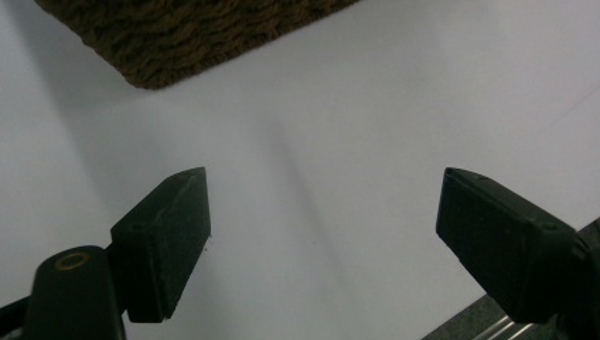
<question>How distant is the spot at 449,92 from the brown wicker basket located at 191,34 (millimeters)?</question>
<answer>161mm</answer>
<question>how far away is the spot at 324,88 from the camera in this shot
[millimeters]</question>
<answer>187mm</answer>
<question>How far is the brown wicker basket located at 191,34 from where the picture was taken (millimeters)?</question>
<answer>136mm</answer>
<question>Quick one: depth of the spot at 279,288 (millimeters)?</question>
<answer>176mm</answer>
